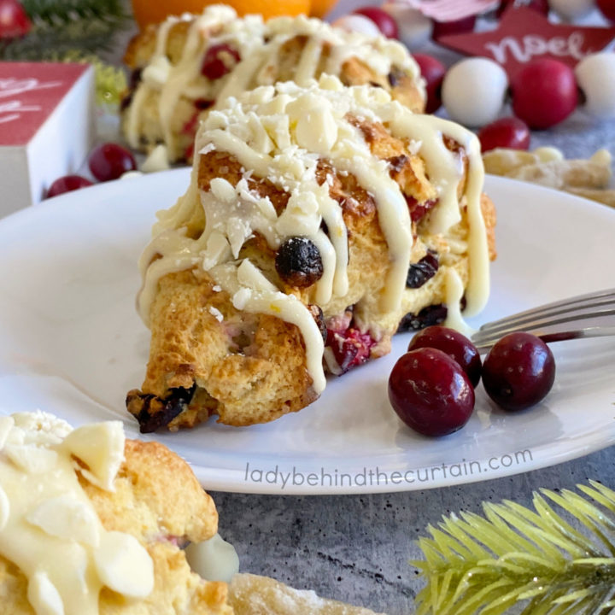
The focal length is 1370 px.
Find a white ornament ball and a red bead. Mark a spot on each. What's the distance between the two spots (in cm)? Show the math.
White ornament ball: at (474, 91), depth ≈ 42.3 cm
Red bead: at (544, 92), depth ≈ 43.1 cm
Difference across the image ≈ 2.3 cm
Depth difference = 43.1 - 42.3 = 0.8 cm
Distance = sqrt(difference across the image^2 + depth difference^2) = sqrt(2.3^2 + 0.8^2) = 2.4 cm
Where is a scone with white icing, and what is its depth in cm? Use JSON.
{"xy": [306, 250], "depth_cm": 27.1}
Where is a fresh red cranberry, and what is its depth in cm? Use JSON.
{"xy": [430, 392], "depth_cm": 26.4}
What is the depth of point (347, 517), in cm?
26.1
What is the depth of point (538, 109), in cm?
43.4
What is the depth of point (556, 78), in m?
0.43
